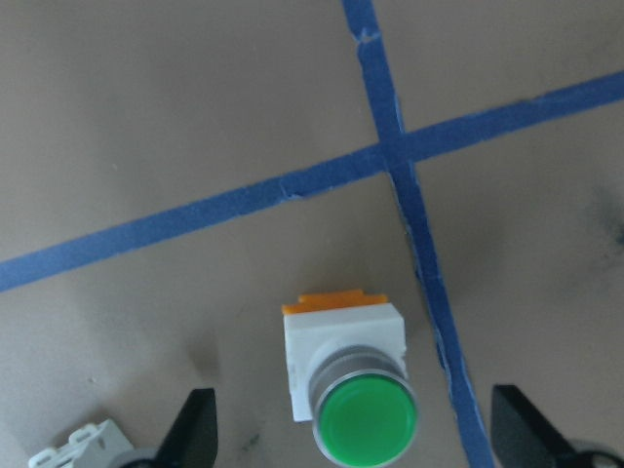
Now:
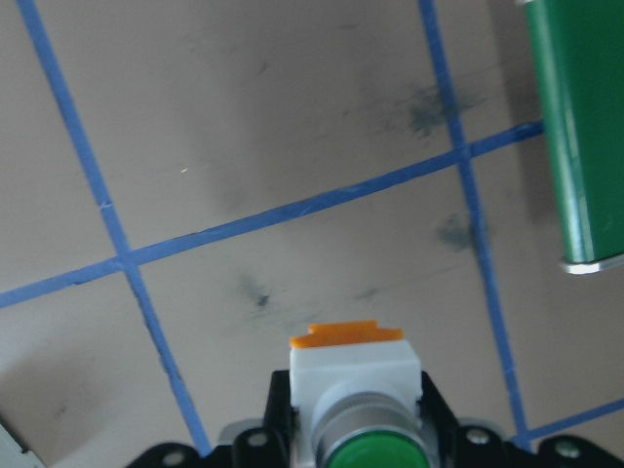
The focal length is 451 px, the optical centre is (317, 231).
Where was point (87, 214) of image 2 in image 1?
[331, 56]
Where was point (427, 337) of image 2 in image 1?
out of view
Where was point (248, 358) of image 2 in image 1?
[585, 342]
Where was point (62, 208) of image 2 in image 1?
[286, 40]
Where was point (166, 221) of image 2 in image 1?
[476, 74]
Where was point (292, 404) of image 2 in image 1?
on the gripper
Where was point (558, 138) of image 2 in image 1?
out of view
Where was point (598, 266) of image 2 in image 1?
out of view
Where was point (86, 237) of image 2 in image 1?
[325, 102]
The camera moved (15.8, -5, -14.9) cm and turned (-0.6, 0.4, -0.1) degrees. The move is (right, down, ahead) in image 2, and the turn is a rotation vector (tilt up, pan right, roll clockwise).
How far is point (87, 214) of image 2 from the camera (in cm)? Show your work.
In image 1: (331, 56)
Lens distortion: small
Corrected for the turn = (331, 56) rotated by (0.6, -0.4, 0.1) degrees = (328, 51)
Shift in x = 328 - 87 = 241 px
Pixels from centre = 328 - 317 = 11 px
Depth = (focal length * move right - pixels from centre * move ahead) / shift = (451 * 15.8 - 11 * (-14.9)) / 241 = (7125.8 - (-163.9)) / 241 = 7289.7 / 241 = 30.2 cm
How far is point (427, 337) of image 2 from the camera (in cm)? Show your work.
In image 1: out of view, so can't triangulate
Depth by eye: about 34.2 cm
